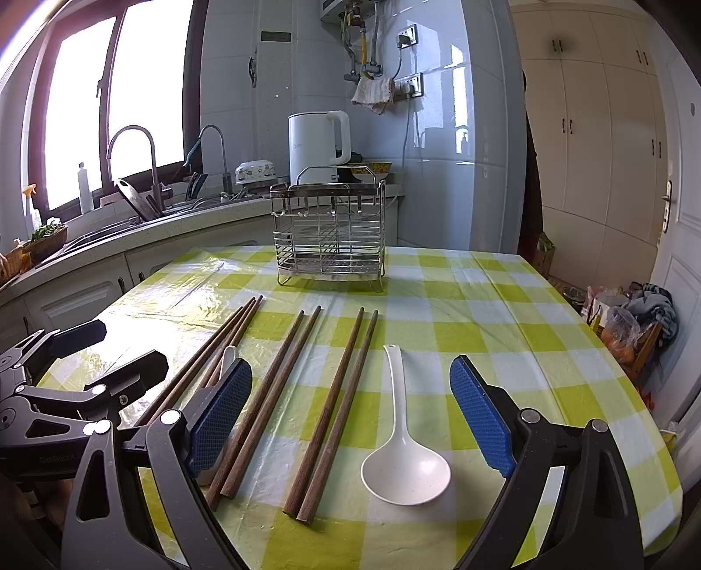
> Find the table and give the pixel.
(503, 333)
